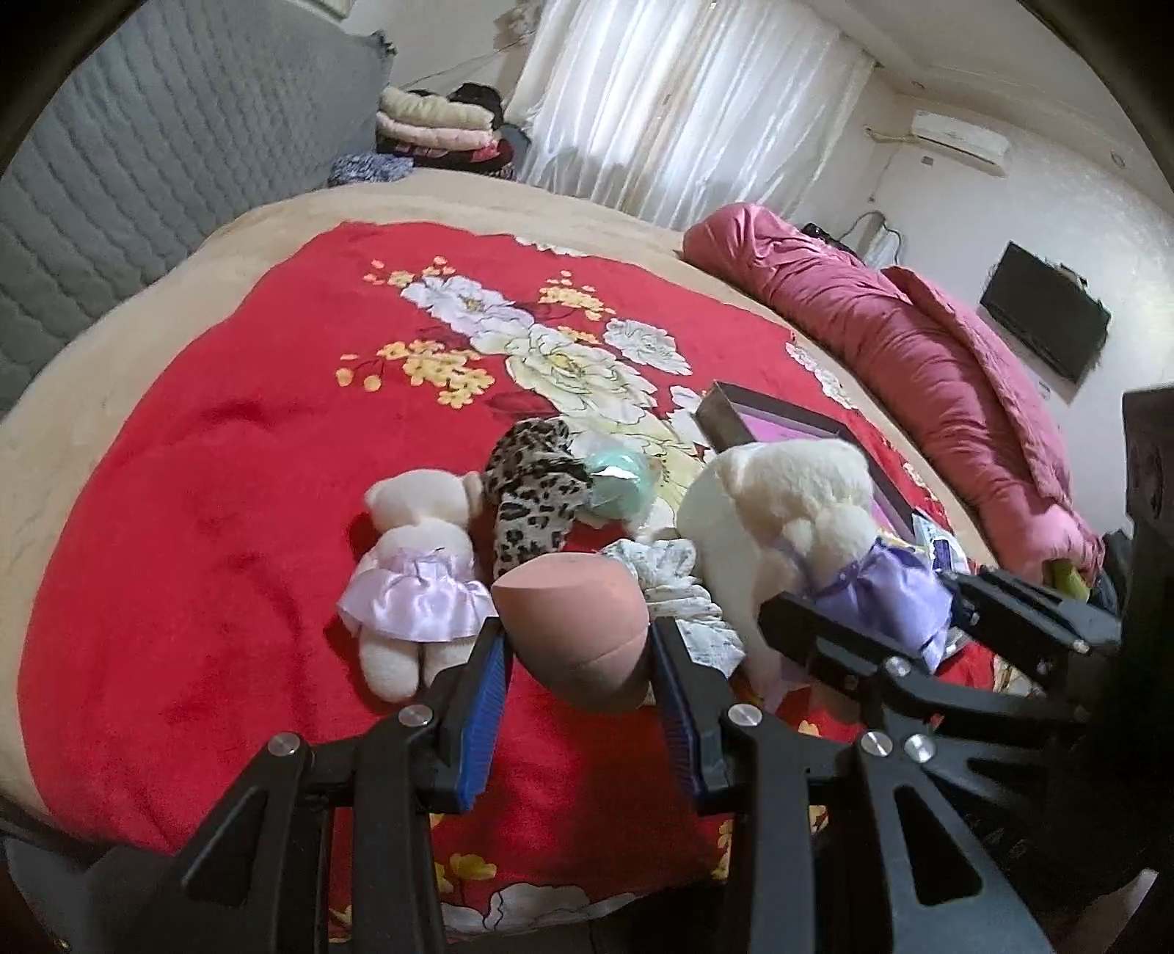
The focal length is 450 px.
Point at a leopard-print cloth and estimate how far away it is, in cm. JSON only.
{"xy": [536, 485], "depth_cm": 18.8}
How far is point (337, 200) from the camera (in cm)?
65.8
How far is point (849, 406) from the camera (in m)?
0.655
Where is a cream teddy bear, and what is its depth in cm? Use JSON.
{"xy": [413, 597], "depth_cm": 16.0}
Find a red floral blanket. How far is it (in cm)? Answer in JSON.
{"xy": [210, 621], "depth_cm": 13.7}
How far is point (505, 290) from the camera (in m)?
0.488
